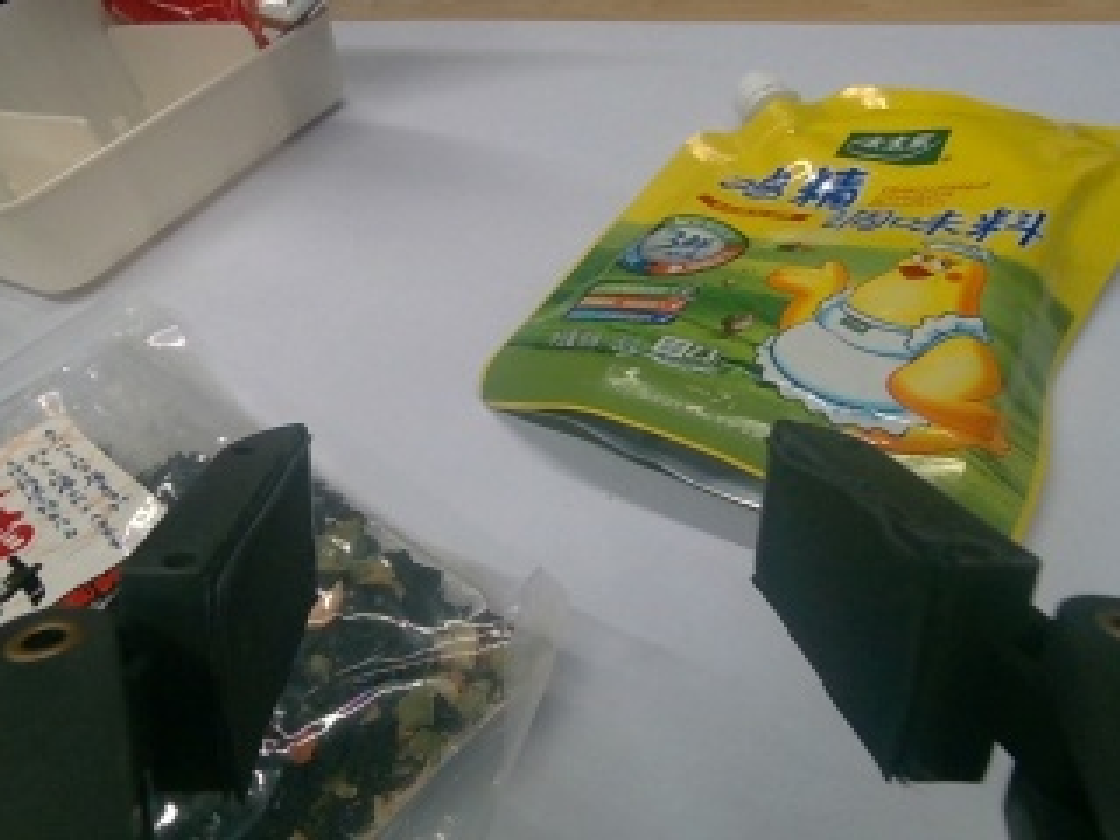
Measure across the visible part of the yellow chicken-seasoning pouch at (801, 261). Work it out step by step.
True size: about 14.3 cm
Edge pixels: (635, 196), (1061, 364)
Size in the image = sqrt((1061 - 635)^2 + (364 - 196)^2) = 458 px
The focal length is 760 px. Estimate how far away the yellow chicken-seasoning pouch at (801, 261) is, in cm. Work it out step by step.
Depth = focal length * true size / size in the image = 760 * 14.3 / 458 = 23.7 cm
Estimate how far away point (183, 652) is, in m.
0.068
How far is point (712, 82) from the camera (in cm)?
36.7
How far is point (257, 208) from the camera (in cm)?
37.4
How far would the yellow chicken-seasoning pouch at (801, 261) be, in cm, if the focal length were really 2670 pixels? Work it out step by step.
Depth = focal length * true size / size in the image = 2670 * 14.3 / 458 = 83.4 cm
